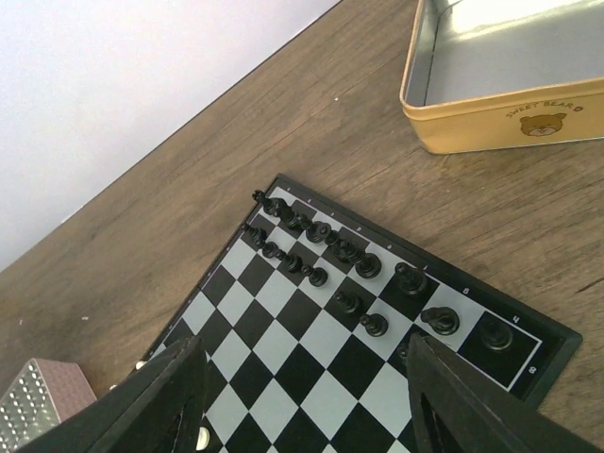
For a straight-on approach to the yellow tin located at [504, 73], shift the end effector 16.9 cm to the right and 5.8 cm up.
The chessboard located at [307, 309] sits 19.8 cm from the gripper's fingertips.
In the pointing direction, the distance still to close between the jaws and the yellow tin is 26.8 cm.
